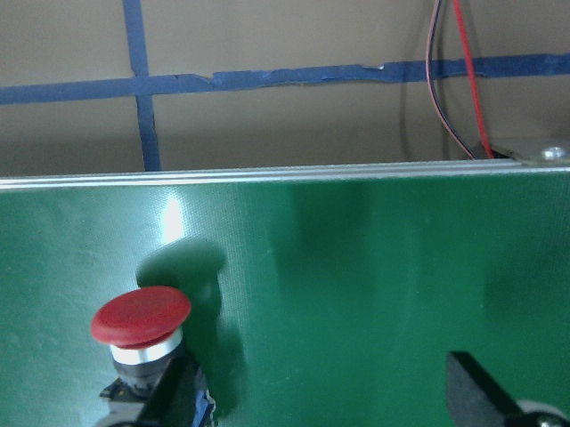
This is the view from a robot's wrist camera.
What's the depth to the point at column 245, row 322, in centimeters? Roughly 18.4 centimeters.
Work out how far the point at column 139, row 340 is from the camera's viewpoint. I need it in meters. 0.166 meters, roughly.
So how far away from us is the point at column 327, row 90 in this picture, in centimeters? The point at column 327, row 90 sits about 21.6 centimeters away.
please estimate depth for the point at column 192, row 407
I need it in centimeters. 14.3 centimeters from the camera.
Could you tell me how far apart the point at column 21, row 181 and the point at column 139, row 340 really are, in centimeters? Close to 8.9 centimeters.
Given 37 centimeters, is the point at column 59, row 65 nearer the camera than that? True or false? True
